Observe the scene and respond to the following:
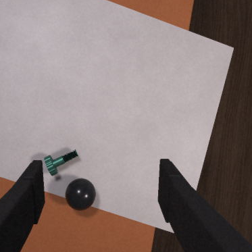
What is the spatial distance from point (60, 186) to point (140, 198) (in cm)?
12.2

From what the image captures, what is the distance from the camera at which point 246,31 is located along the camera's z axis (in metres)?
1.504

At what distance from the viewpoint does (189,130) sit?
40.4 cm

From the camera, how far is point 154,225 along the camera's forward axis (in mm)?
387

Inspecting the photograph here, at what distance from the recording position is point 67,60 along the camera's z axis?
370 millimetres

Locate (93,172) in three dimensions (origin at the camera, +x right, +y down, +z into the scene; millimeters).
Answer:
(-50, 70, 372)

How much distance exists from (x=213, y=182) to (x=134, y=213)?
115.2 cm

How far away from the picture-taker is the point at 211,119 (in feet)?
1.353

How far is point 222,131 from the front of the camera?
1.444m

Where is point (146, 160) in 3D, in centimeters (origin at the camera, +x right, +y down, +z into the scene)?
(3.0, 5.3, 38.8)

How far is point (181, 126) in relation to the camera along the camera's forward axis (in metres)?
0.402

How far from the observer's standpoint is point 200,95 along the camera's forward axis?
1.348ft

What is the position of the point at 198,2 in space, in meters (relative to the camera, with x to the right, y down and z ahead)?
(0.432, -0.742, 1.451)

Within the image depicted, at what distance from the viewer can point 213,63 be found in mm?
417
